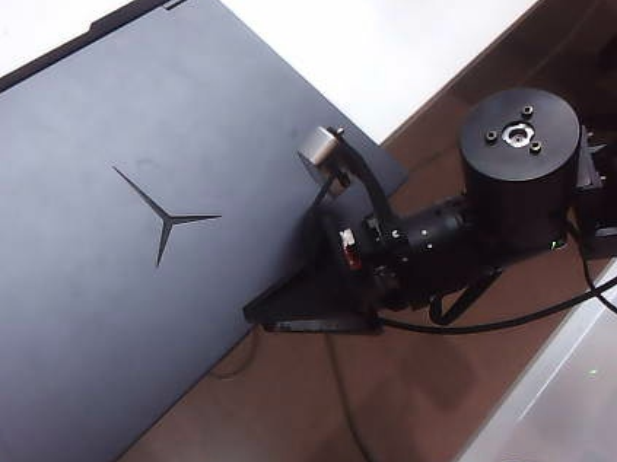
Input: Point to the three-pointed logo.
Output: (165, 214)
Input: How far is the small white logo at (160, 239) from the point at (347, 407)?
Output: Small white logo not found.
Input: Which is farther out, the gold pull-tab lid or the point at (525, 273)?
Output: No gold pull-tab lid in view.
